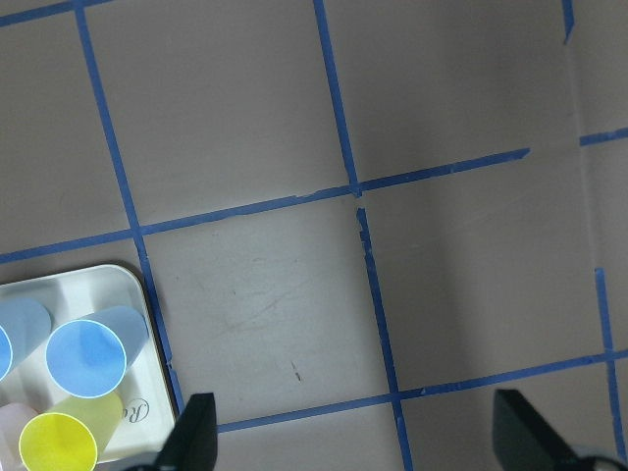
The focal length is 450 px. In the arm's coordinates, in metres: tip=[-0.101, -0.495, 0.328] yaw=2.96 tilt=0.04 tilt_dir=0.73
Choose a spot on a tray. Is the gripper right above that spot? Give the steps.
Tray: pixel (71, 294)
Going straight down, the gripper lands at: (335, 249)
Error right in the image ≈ -0.288 m
Error up in the image ≈ -0.048 m
Image right, in the arm's axes = (cos(yaw), sin(yaw)) = (cos(2.96), sin(2.96)) = (-0.984, 0.181)
Image up, in the arm's axes = (-sin(yaw), cos(yaw)) = (-0.181, -0.984)
Move = error right * image right + error up * image up = -0.288 * (-0.984, 0.181) + (-0.048) * (-0.181, -0.984) = (0.292, -0.005) m
Goal = tip + move = (-0.101, -0.495) + (0.292, -0.005) = (0.191, -0.500) m
Length of the move = sqrt(0.292^2 + (-0.005)^2) = 0.292 m
Lined up (within 0.02 m)? 0.292 >= 0.02, so no
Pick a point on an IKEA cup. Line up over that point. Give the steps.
IKEA cup: pixel (66, 439)
Going straight down, the gripper lands at: (335, 249)
Error right in the image ≈ -0.264 m
Error up in the image ≈ -0.174 m
Image right, in the arm's axes = (cos(yaw), sin(yaw)) = (cos(2.96), sin(2.96)) = (-0.984, 0.181)
Image up, in the arm's axes = (-sin(yaw), cos(yaw)) = (-0.181, -0.984)
Move = error right * image right + error up * image up = -0.264 * (-0.984, 0.181) + (-0.174) * (-0.181, -0.984) = (0.291, 0.123) m
Goal = tip + move = (-0.101, -0.495) + (0.291, 0.123) = (0.190, -0.372) m
Length of the move = sqrt(0.291^2 + 0.123^2) = 0.316 m
Already lined up (within 0.02 m)? 0.316 >= 0.02, so no
